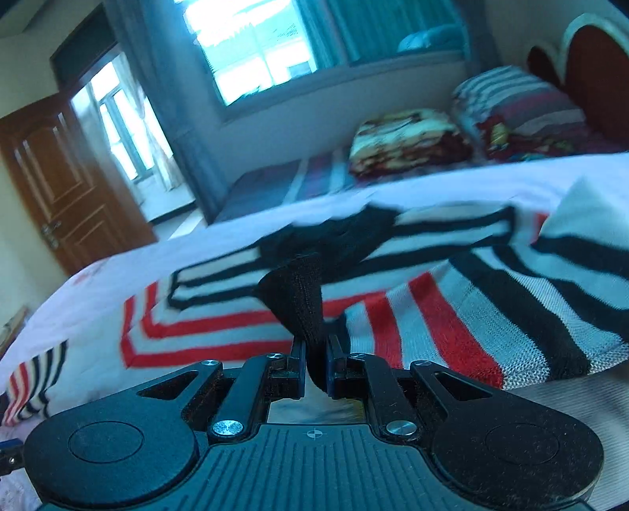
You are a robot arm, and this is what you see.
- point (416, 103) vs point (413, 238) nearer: point (413, 238)
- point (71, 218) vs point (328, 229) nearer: point (328, 229)
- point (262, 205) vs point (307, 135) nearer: point (262, 205)
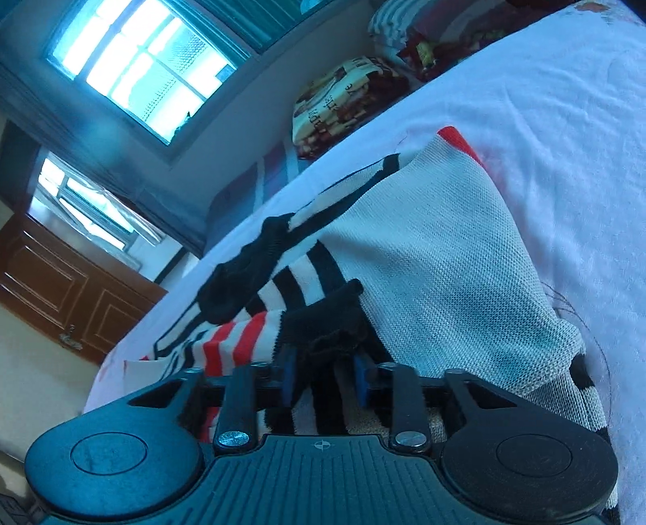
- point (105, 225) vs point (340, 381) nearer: point (340, 381)
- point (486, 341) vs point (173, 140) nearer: point (486, 341)
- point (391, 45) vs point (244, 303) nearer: point (244, 303)
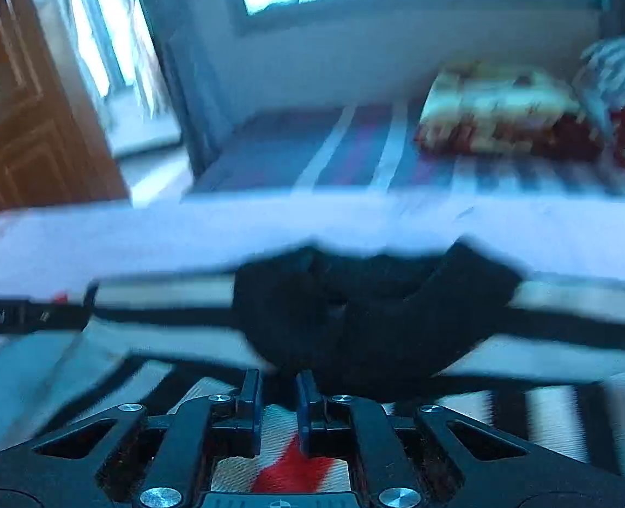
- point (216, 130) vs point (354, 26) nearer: point (354, 26)
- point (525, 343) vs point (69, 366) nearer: point (525, 343)
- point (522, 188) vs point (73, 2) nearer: point (522, 188)
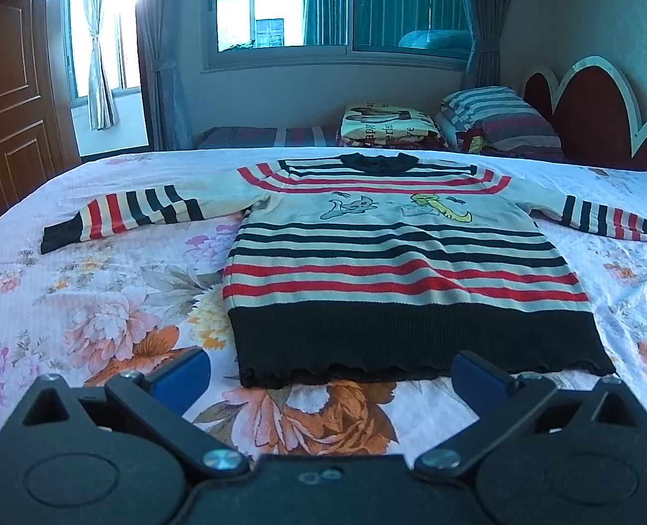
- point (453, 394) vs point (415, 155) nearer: point (453, 394)
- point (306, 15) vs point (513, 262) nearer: point (513, 262)
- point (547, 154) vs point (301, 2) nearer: point (547, 154)
